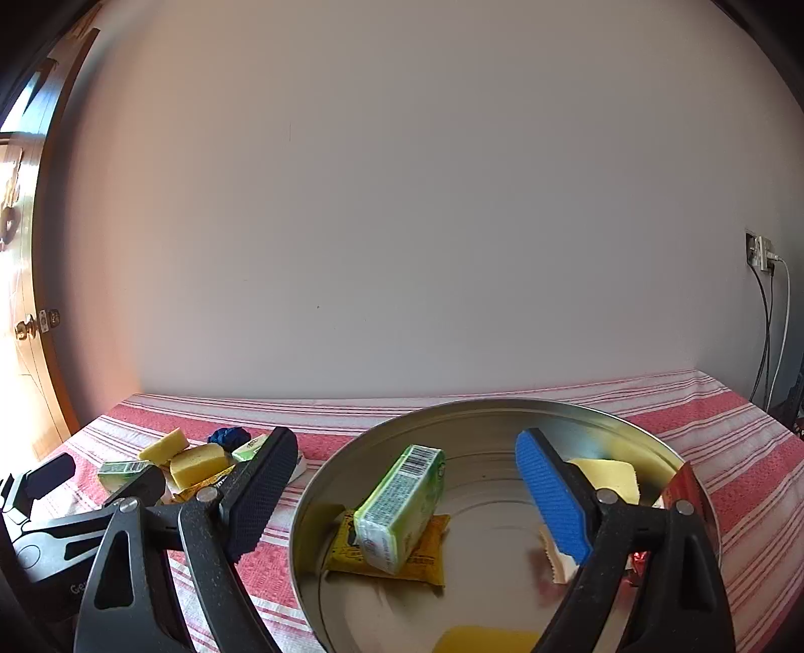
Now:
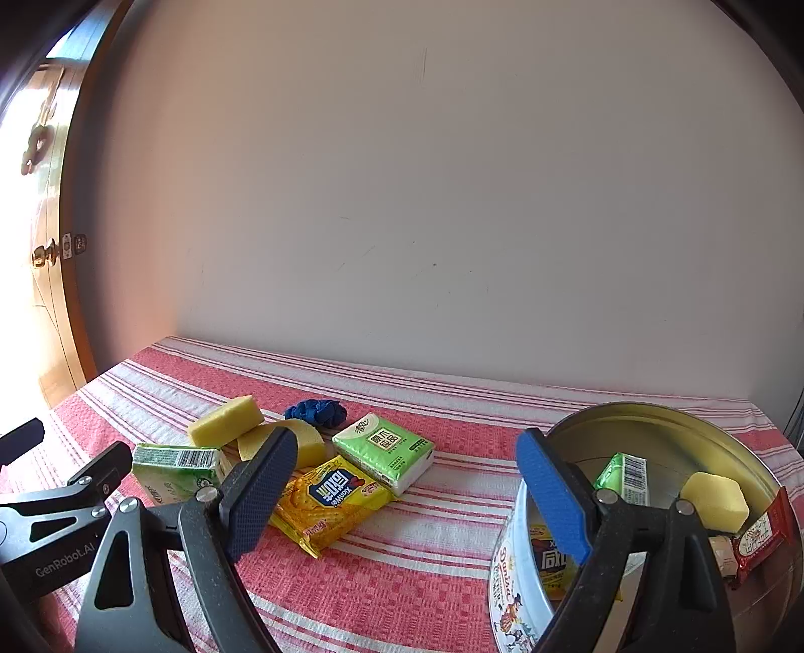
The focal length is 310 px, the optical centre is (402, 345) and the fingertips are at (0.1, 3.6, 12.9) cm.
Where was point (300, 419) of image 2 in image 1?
[214, 442]
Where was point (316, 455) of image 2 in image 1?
[219, 466]
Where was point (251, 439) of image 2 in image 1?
[179, 460]
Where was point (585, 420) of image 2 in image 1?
[423, 423]
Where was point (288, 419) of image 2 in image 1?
[207, 443]
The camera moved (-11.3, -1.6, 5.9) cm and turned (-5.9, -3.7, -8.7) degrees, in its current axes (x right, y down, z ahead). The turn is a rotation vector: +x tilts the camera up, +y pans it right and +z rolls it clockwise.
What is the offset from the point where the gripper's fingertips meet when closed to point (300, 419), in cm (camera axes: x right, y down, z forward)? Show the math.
In image 1: (214, 442)
Lens distortion: too large to triangulate
Estimated depth ≈ 24.6 cm
Right of the camera ≈ -8.6 cm
Down from the camera ≈ 6.2 cm
Offset = (right, down, depth) - fingertips = (-8.6, 6.2, 24.6) - (0.1, 3.6, 12.9) = (-8.7, 2.6, 11.7) cm
If I closed now, would that point be between the fingertips? no
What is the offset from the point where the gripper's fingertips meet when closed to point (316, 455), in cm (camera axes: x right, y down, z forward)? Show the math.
In image 1: (219, 466)
Lens distortion: too large to triangulate
Estimated depth ≈ 21.5 cm
Right of the camera ≈ -6.4 cm
Down from the camera ≈ 8.3 cm
Offset = (right, down, depth) - fingertips = (-6.4, 8.3, 21.5) - (0.1, 3.6, 12.9) = (-6.5, 4.7, 8.6) cm
If I closed now, would that point be between the fingertips? no
